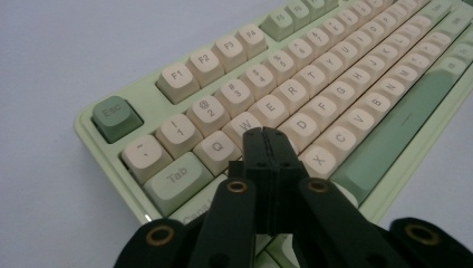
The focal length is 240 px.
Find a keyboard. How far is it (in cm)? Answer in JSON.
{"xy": [345, 73], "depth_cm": 15.6}
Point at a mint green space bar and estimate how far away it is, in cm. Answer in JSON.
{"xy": [358, 175], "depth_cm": 11.7}
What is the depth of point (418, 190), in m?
0.144
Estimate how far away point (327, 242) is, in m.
0.053
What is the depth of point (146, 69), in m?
0.184
